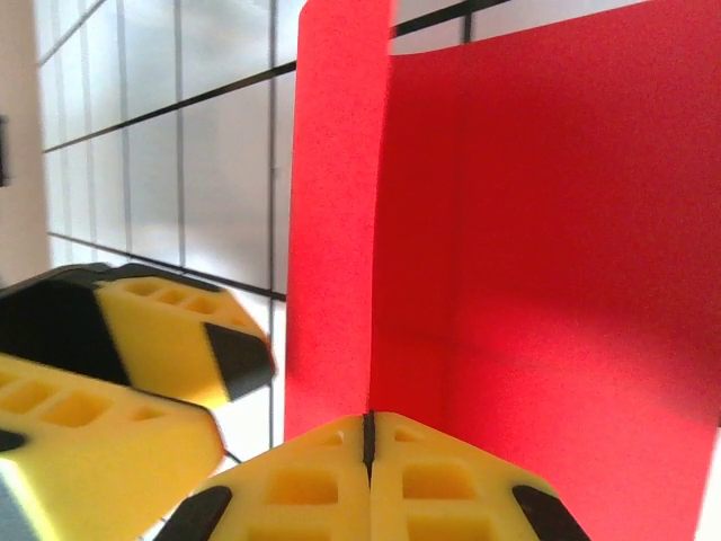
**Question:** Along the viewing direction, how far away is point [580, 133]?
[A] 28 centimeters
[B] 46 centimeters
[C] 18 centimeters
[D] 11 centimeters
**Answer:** D

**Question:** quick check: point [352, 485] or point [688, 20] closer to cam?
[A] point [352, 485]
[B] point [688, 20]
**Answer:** A

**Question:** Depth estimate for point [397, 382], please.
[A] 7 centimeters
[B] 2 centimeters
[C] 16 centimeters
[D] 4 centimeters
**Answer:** C

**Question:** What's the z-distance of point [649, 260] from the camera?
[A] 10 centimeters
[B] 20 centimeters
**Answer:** A

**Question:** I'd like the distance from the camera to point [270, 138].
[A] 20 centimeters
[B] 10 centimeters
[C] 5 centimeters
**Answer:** A

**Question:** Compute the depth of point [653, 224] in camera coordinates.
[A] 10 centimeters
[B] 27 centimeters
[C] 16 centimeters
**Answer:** A

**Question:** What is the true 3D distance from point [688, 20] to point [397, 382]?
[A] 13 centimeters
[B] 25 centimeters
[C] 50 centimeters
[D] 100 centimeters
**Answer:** A

